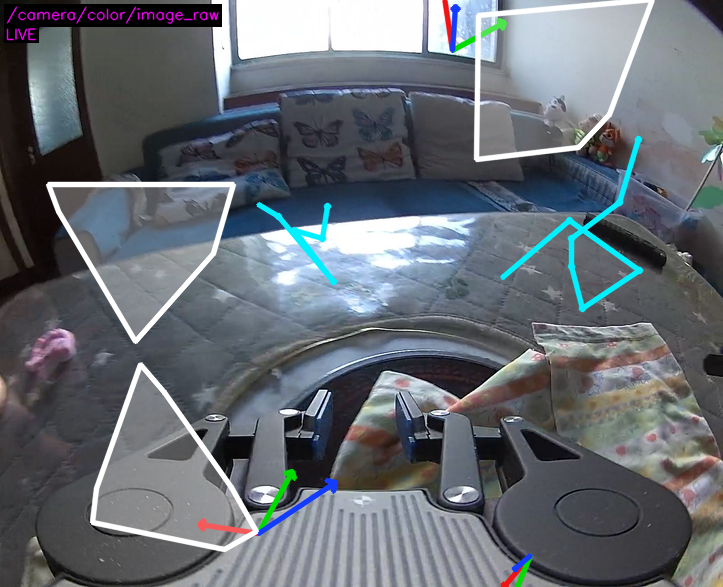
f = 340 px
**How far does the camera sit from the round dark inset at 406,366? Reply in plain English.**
About 24.9cm.

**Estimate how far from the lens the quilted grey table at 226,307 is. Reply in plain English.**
Around 29.8cm.

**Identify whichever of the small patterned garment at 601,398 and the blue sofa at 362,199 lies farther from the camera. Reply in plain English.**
The blue sofa is more distant.

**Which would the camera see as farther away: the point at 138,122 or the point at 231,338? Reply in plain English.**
The point at 138,122, it's more distant.

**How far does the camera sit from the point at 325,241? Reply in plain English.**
The camera is 38.7cm from the point at 325,241.

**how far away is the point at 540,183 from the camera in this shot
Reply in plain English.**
153.2cm.

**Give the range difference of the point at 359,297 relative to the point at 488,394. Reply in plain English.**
That's about 10.4cm.

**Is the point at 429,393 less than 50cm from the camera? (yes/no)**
Yes

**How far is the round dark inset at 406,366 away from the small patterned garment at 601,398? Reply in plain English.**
About 16.2cm, straight-line.

